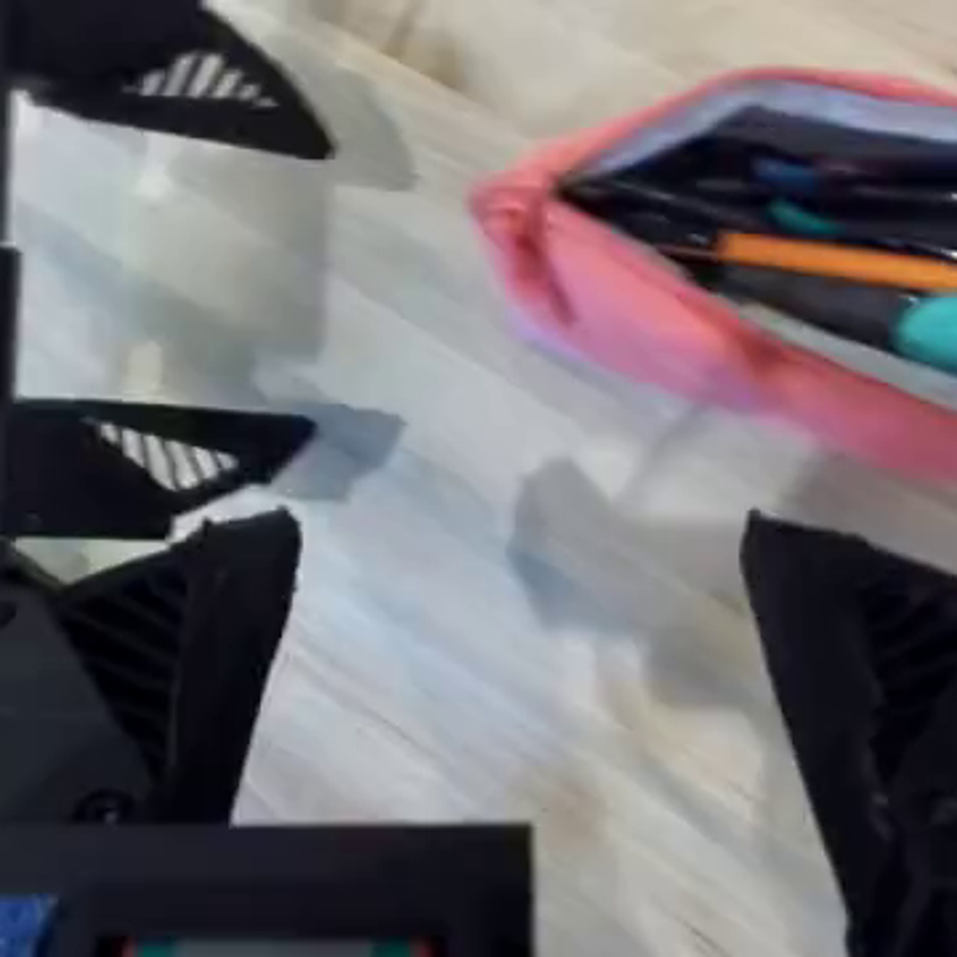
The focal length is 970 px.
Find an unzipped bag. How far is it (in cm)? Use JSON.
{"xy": [772, 373], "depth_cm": 30.2}
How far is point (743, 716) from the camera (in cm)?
38.8
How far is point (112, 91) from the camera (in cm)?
29.5
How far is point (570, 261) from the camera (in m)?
0.302
